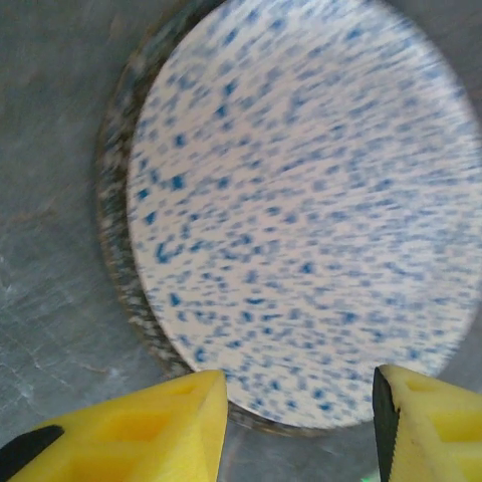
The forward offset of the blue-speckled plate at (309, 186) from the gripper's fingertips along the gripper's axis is 0.154 meters.
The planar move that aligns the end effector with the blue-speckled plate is 0.005 meters right and 0.000 meters up.
